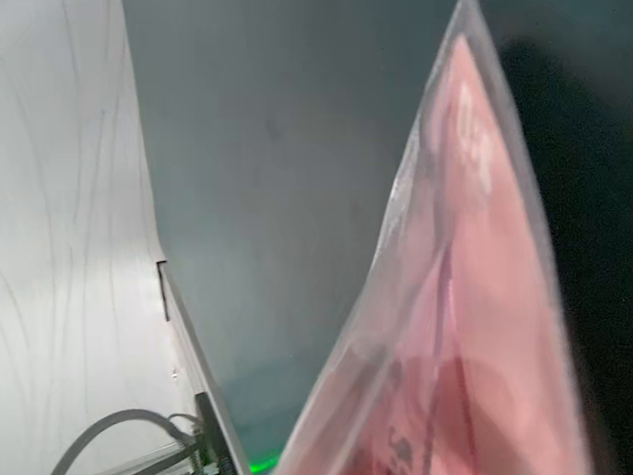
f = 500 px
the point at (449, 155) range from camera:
0.080 metres
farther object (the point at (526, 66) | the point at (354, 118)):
the point at (354, 118)
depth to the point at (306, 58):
0.141 metres
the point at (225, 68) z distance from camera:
0.214 metres
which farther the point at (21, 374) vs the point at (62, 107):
the point at (21, 374)
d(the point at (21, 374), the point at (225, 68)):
0.582 metres
